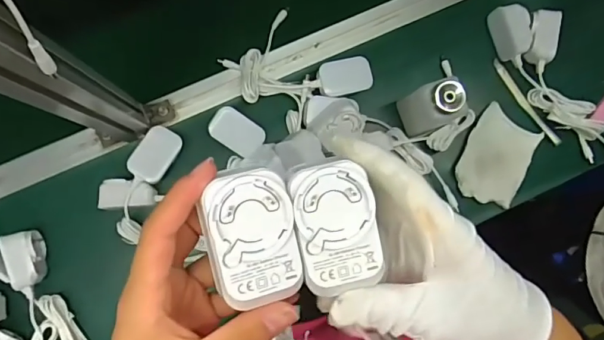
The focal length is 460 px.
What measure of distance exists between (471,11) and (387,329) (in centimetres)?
55.9

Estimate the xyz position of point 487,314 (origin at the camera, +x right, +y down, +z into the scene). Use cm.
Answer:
(9.3, 7.3, 23.1)

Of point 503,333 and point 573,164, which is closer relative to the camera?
point 503,333

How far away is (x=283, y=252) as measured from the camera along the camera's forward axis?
0.729 ft

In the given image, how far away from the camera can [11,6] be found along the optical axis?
27.2 cm

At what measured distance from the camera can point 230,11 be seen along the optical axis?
706mm

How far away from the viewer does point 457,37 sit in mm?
654

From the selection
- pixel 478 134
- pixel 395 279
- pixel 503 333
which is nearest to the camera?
pixel 503 333

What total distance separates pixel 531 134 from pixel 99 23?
2.021ft

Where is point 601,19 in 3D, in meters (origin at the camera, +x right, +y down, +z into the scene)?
(0.437, -0.219, 0.671)

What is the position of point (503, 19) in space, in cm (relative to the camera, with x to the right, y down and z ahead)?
(27.3, -20.5, 62.5)

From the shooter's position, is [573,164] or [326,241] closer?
[326,241]

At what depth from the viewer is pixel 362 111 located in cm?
63.2

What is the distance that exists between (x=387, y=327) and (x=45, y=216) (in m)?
0.53

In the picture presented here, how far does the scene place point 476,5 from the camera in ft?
2.16

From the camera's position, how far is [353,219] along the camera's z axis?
0.740 feet

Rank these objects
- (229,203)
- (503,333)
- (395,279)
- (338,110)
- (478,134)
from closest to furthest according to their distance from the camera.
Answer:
(229,203) → (503,333) → (395,279) → (338,110) → (478,134)

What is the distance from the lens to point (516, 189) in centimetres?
64.0

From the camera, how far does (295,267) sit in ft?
0.74

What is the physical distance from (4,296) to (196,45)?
43.3 cm

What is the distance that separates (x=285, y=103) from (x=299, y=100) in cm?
2.3

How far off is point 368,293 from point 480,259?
5.9 cm

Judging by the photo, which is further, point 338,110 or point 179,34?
point 179,34
